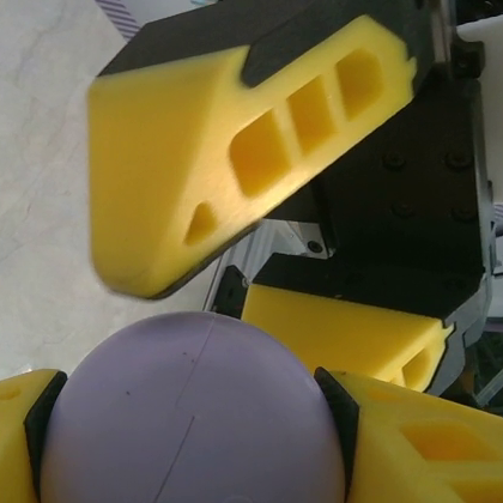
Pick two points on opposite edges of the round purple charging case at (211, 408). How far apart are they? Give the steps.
True size ≈ 4.3 cm
Edges: (53, 408), (327, 408)
Size in the image = 327 - 53 = 274 px
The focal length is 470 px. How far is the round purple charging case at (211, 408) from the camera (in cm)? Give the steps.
Distance = focal length · true size / size in the image = 470 · 4.3 / 274 = 7.4 cm
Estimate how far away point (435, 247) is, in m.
0.130
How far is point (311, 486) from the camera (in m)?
0.066
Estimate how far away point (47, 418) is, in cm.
7.7
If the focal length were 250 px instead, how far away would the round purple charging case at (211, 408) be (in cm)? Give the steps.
Distance = focal length · true size / size in the image = 250 · 4.3 / 274 = 3.9 cm
